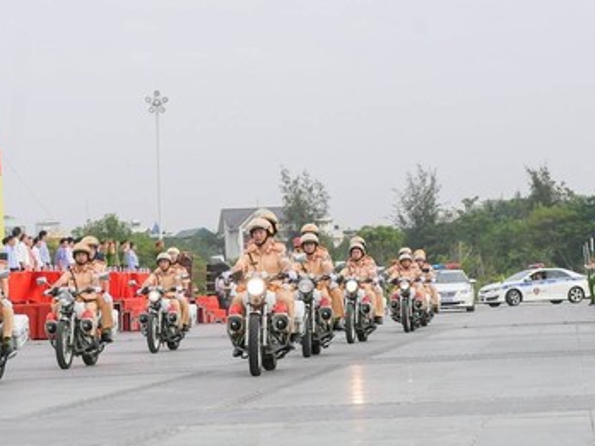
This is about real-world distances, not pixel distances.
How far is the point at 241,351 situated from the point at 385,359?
2541 millimetres

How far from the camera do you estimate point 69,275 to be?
2499cm

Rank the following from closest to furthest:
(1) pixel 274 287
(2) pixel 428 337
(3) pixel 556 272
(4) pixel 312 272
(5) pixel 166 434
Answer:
(5) pixel 166 434 → (1) pixel 274 287 → (4) pixel 312 272 → (2) pixel 428 337 → (3) pixel 556 272

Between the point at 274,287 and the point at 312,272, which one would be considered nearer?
the point at 274,287

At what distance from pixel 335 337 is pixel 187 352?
5.54m

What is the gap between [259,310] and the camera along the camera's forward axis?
2089 cm

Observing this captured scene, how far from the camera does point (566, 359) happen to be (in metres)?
21.6

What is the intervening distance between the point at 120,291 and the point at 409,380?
25.9 m

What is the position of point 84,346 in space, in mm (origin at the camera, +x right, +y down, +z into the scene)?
(-2882, 1670, 25230)

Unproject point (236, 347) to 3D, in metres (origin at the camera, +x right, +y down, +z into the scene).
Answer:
(-0.73, 1.50, 22.56)

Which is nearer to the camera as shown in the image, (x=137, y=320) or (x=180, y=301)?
(x=180, y=301)

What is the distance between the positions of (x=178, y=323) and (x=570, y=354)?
8834mm

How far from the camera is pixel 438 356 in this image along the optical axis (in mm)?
24369

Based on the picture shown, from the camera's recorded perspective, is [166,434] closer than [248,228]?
Yes

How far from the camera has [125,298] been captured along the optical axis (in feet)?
147

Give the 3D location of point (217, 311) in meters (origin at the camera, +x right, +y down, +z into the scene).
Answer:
(-2.43, 2.72, 57.11)

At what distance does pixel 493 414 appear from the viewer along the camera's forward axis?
45.6 ft

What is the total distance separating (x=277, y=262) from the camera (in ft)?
71.2

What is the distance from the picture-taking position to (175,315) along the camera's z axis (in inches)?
1180

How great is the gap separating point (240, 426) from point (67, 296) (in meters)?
11.4

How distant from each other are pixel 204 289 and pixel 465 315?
15599 millimetres

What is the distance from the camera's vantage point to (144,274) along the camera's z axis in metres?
47.3

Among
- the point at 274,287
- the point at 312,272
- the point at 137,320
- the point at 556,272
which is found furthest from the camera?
the point at 556,272
